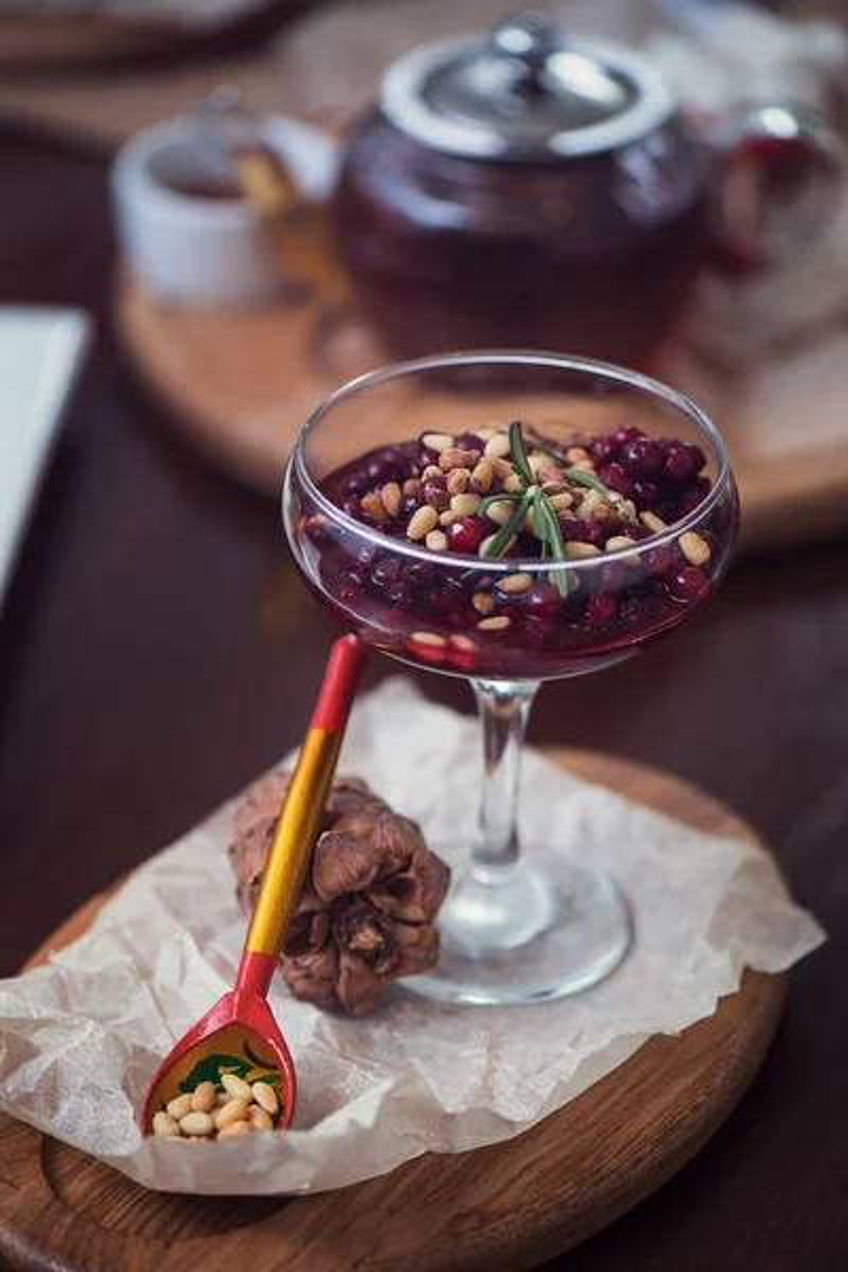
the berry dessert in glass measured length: 14.3 cm
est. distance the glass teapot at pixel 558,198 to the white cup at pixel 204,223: 14.4 cm
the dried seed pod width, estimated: 4.5 cm
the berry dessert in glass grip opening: 8.7 cm
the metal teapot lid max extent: 8.4 cm
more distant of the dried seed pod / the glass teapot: the glass teapot
